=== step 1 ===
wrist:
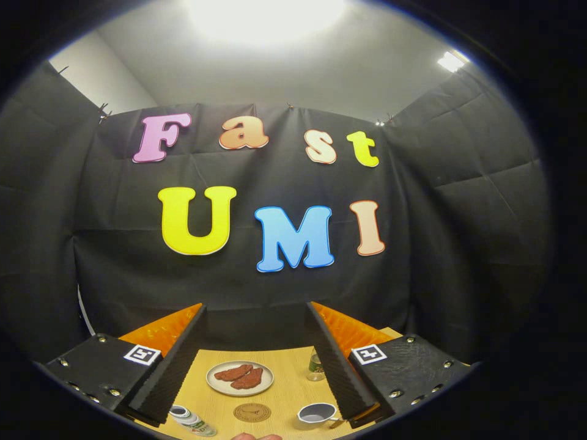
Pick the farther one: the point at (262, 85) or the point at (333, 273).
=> The point at (262, 85)
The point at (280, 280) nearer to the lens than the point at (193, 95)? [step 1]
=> Yes
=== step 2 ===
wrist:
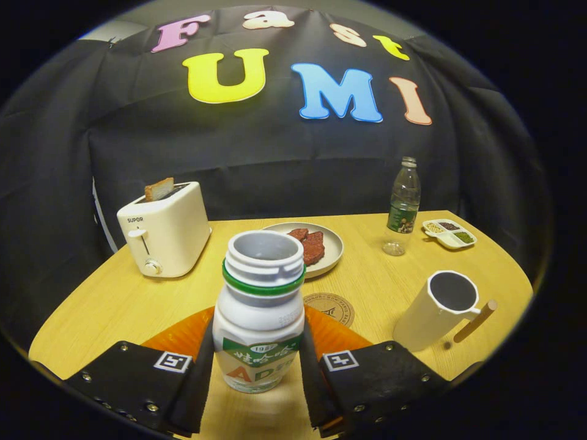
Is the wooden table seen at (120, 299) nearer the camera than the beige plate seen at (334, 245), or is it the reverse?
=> The wooden table
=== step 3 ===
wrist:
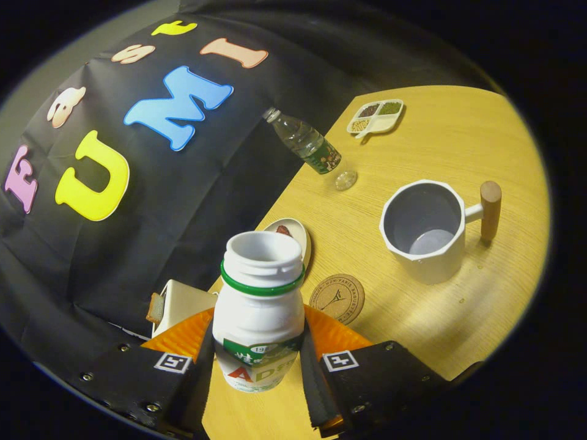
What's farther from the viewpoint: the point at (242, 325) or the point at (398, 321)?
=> The point at (398, 321)
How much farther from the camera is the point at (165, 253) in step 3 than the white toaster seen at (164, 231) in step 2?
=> 29.1 centimeters
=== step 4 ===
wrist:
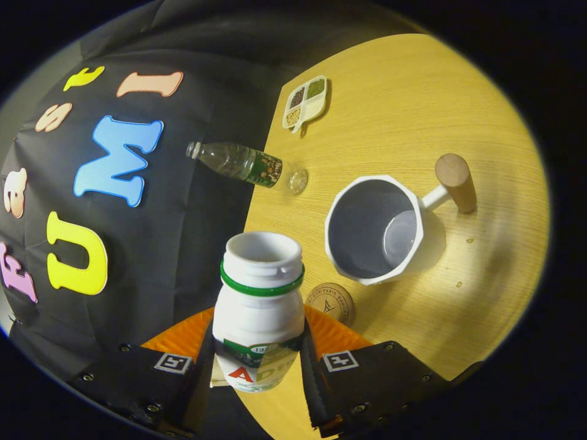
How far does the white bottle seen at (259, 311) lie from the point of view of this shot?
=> 8.7 centimeters
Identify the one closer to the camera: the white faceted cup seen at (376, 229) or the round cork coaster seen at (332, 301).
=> The white faceted cup
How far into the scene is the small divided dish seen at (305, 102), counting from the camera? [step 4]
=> 47.5 centimeters
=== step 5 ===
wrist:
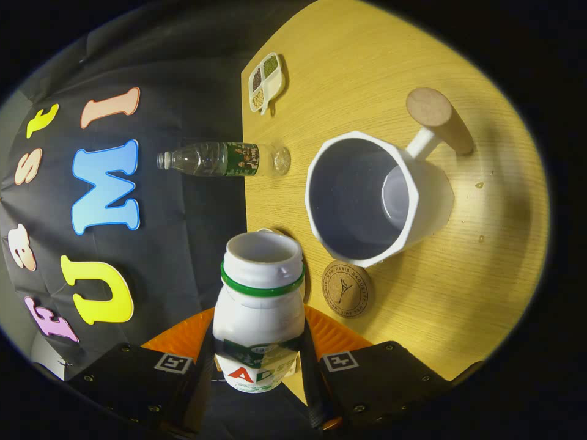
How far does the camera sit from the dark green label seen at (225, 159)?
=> 30.7 centimeters
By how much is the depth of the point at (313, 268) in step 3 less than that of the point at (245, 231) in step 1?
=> 38.5 centimeters
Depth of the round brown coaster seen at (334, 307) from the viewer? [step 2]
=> 28.5 centimeters
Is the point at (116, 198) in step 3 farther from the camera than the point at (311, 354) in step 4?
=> Yes
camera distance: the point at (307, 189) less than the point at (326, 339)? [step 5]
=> No
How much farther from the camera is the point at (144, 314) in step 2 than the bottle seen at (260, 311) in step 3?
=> 14.1 centimeters
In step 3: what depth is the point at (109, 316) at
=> 45.8 centimeters
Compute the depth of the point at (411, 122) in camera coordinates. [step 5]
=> 17.0 centimeters
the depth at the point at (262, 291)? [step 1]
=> 74.2 centimeters
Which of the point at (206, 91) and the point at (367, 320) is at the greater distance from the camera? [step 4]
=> The point at (206, 91)
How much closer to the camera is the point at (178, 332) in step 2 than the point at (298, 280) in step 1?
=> 71.7 centimeters
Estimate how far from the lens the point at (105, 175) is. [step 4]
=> 43.3 centimeters
